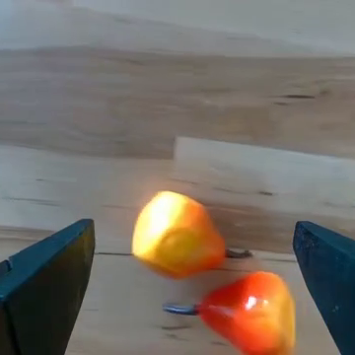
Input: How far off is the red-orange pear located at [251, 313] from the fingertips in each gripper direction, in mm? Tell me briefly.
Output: Estimate: 21 mm to the right, 26 mm down and 8 mm back.
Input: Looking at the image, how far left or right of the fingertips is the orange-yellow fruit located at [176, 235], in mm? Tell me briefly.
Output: It comes to 6 mm to the left.
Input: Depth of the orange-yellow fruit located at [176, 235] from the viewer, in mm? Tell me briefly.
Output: Somewhere near 103 mm.
